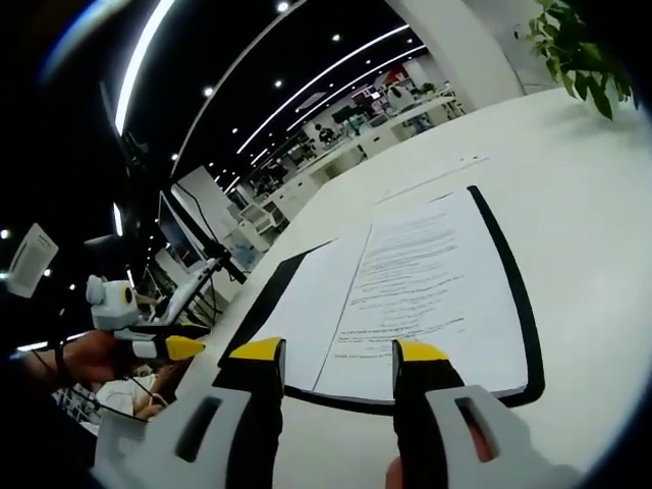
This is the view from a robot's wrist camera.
Prompt: does the point at (200, 381) exceed 67 centimetres in distance from the camera
Response: no

Prompt: Tell me how far into the scene the point at (276, 108) sits, measured from the camera. Answer in centimetres. Roughly is fine.
Response: 432

Prompt: Say how far the point at (258, 143) is from the point at (327, 175). Answer in centimetres. Roughly is fine.
Response: 339

Prompt: Give an estimate of the distance between the point at (276, 108) and the point at (441, 133). Answer in centimetres. Roughly is fine.
Response: 508

Prompt: What's the z-distance of the point at (258, 143) from the camera? Answer in centimetres. Roughly is fine.
Response: 509

